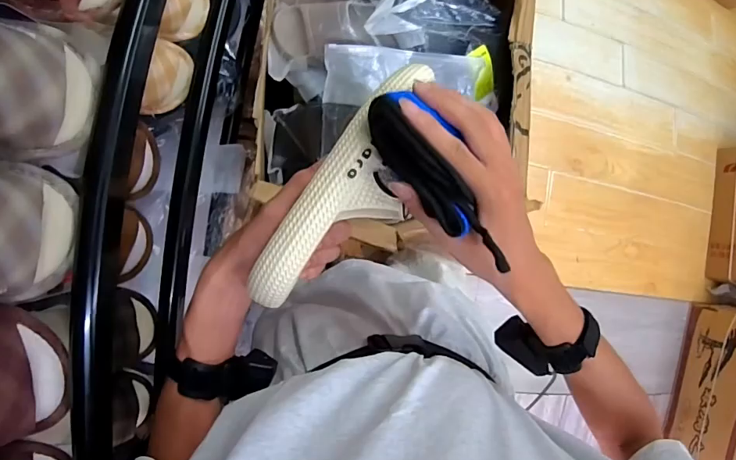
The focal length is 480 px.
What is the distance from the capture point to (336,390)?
0.361m

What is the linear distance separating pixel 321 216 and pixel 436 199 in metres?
0.085

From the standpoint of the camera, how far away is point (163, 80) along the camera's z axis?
0.511m

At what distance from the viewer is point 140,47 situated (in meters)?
0.322

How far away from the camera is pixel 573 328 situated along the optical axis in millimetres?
391

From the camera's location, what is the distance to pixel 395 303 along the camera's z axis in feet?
1.684

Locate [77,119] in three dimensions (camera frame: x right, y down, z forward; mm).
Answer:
(-221, -84, 310)

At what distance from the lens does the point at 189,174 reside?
1.904ft

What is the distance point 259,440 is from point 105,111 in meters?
0.263

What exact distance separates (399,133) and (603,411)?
32.2 cm

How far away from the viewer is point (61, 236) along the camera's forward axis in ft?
1.015

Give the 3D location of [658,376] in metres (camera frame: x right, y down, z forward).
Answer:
(1.208, 0.605, 1.655)

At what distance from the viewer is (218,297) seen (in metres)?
0.401

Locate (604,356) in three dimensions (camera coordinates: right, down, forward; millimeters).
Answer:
(218, 115, 391)

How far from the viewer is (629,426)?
38.9cm

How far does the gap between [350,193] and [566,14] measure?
1733 mm
